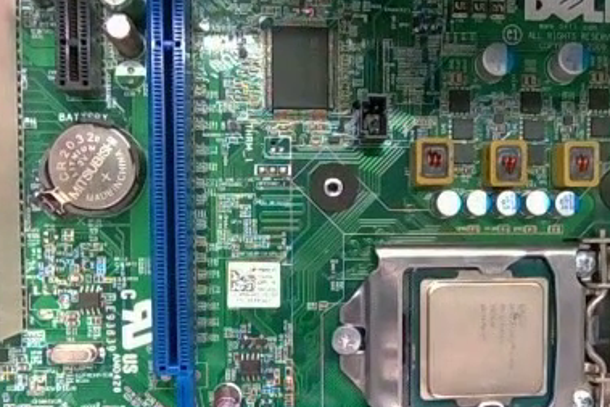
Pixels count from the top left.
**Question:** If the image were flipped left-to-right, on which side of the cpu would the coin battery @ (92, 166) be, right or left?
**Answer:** right

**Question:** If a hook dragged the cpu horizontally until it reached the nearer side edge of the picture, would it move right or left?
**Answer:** right

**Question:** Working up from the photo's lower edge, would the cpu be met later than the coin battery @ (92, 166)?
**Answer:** no

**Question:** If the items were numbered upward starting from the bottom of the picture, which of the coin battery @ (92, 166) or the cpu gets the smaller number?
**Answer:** the cpu

